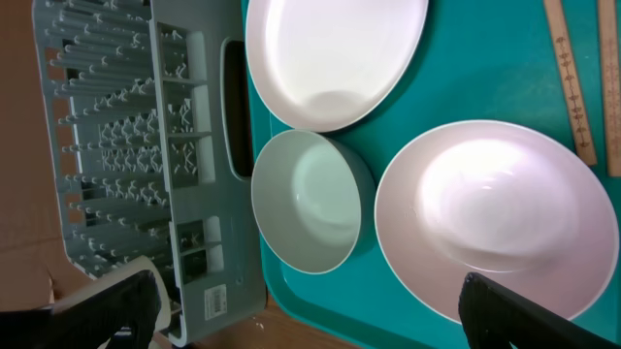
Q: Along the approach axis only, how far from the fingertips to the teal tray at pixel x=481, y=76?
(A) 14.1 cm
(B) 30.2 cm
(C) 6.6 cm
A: (A)
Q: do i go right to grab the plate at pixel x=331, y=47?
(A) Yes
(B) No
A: (A)
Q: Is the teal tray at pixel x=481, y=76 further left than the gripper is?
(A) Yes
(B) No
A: (B)
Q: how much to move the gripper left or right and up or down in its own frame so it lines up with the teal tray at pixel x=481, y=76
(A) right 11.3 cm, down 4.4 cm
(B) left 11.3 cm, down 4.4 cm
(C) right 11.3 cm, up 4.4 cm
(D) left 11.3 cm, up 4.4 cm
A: (C)
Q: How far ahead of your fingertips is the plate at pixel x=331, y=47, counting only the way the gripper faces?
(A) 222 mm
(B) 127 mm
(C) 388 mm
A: (A)
